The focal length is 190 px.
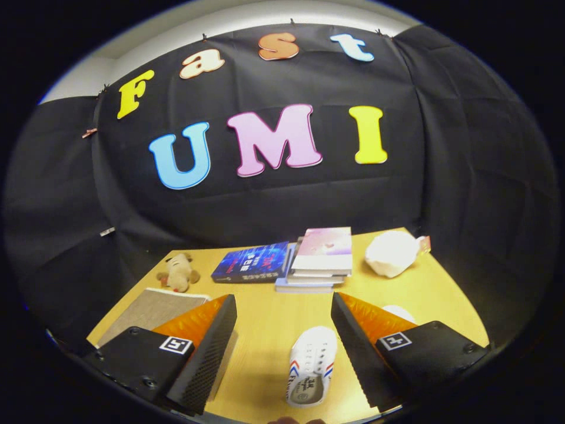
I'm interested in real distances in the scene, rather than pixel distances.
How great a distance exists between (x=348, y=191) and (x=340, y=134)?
11.40 inches

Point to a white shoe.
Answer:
[311, 365]

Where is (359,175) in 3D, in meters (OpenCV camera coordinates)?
(0.339, -0.188, 0.790)

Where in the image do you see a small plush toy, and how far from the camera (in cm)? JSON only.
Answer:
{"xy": [178, 272], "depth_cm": 60.8}

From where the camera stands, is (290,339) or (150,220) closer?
(290,339)

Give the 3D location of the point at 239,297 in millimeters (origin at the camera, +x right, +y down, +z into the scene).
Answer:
(-131, 296, 522)

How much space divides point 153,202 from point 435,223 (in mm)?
1526

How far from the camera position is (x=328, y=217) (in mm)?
857

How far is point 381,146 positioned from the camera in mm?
745

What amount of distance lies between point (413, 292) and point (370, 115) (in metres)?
0.806

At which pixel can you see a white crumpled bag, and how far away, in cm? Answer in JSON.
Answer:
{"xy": [392, 252], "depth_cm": 45.3}

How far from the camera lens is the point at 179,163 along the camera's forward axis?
0.805 metres

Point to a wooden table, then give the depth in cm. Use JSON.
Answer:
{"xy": [268, 318], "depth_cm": 42.7}

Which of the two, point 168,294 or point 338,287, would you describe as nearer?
point 168,294

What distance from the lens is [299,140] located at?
74.6cm

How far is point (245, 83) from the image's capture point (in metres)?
0.662

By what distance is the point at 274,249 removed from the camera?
66.1 centimetres

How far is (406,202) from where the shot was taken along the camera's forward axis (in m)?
0.831

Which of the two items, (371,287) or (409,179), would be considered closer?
(371,287)

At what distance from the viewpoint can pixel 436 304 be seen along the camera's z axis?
308mm

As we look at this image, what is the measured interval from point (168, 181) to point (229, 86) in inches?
23.58

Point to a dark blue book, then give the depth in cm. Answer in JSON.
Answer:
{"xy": [252, 262], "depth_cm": 61.3}

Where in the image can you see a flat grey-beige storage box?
(153, 309)
